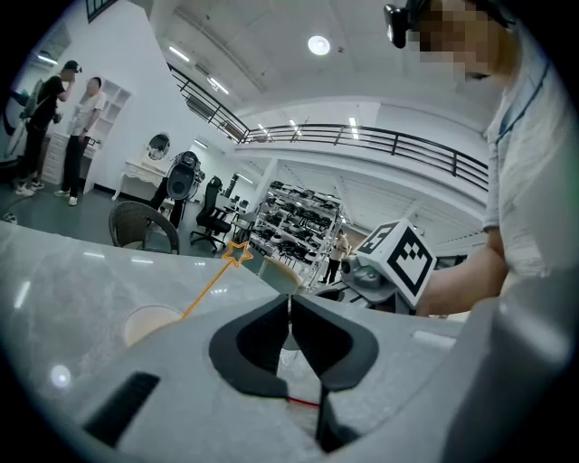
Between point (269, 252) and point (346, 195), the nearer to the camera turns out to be point (269, 252).
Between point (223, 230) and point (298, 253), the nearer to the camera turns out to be point (223, 230).
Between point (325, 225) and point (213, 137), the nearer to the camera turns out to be point (325, 225).
